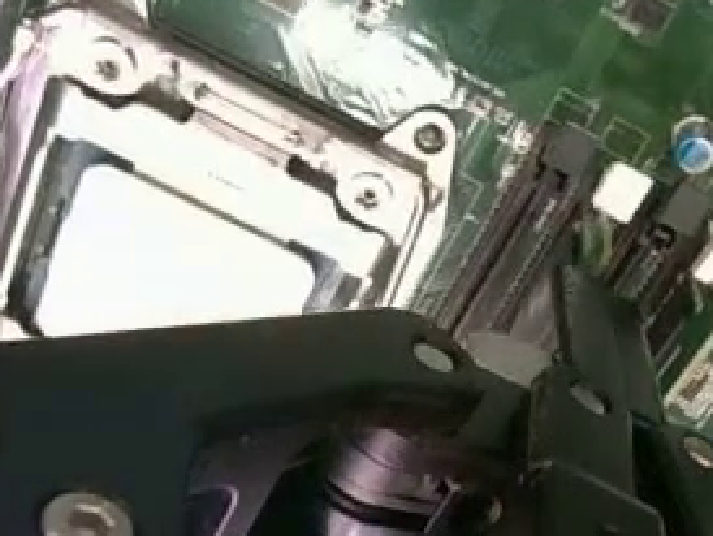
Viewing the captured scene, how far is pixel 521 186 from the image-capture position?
0.18m

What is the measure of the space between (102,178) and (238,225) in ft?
0.08

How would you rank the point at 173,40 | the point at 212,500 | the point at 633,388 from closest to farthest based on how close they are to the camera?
the point at 212,500 → the point at 633,388 → the point at 173,40

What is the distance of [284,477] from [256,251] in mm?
79

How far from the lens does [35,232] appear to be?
19.5 cm

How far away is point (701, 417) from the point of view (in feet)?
0.63

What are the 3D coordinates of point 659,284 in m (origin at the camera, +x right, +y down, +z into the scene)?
(0.052, 0.003, 0.175)

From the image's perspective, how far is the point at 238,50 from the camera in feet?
0.58

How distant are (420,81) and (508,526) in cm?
9.3

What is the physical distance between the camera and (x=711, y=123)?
169 millimetres

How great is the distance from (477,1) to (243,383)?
0.301 feet

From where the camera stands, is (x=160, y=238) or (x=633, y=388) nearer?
(x=633, y=388)

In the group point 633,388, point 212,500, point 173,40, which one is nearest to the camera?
point 212,500

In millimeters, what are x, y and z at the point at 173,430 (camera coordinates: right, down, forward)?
(-15, 14, 89)

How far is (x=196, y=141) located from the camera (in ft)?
0.59

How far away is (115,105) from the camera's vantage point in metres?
0.18

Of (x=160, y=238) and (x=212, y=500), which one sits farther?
(x=160, y=238)

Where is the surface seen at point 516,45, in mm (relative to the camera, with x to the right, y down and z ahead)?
(26, -36, 170)

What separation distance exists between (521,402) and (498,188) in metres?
0.06

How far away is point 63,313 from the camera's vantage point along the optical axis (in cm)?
20.0

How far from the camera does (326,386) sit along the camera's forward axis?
4.12 inches

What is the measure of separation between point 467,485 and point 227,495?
2.9 cm
